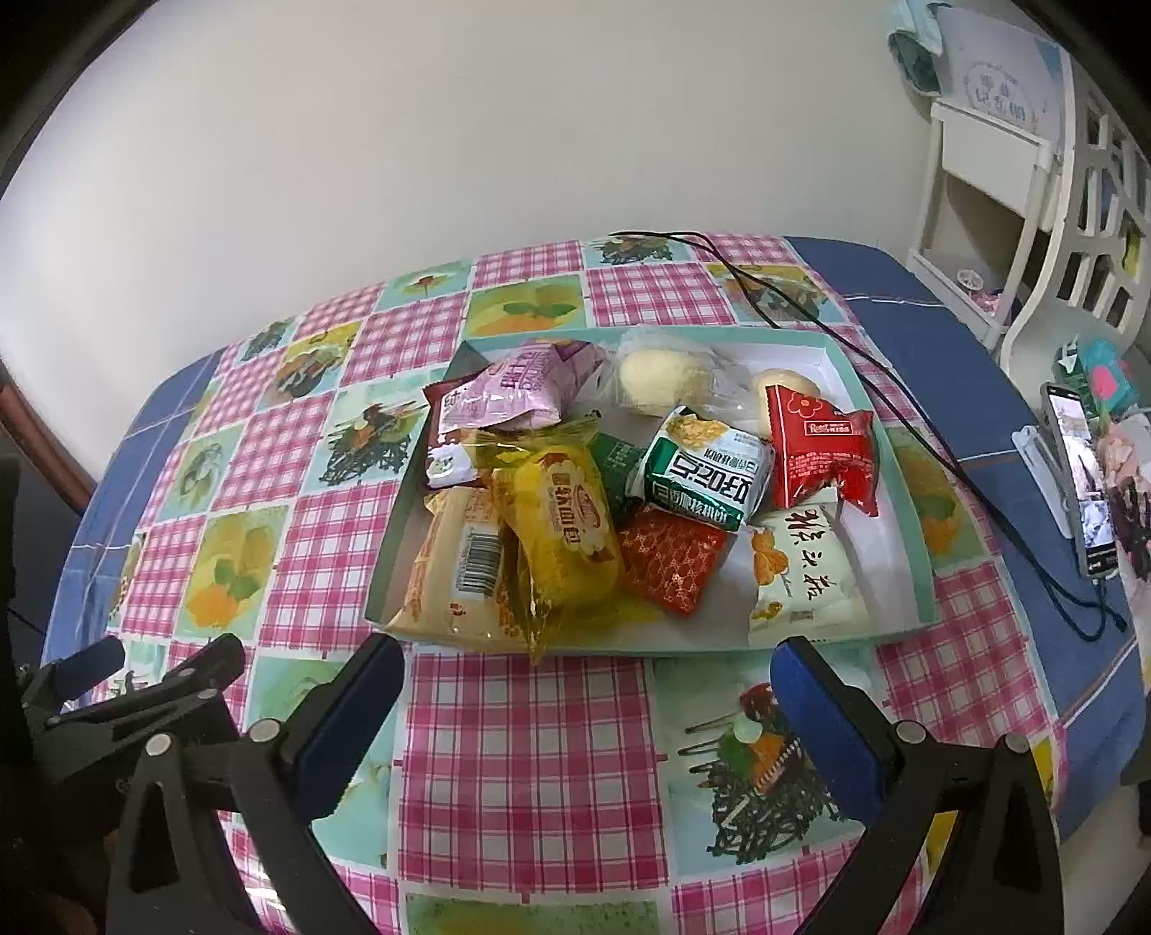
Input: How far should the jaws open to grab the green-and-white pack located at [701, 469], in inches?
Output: 2.4 inches
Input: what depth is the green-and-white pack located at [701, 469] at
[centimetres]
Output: 21.5 centimetres
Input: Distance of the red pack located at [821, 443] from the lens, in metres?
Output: 0.212 metres
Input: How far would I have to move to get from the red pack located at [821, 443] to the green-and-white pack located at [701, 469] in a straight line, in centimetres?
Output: 7.0 centimetres
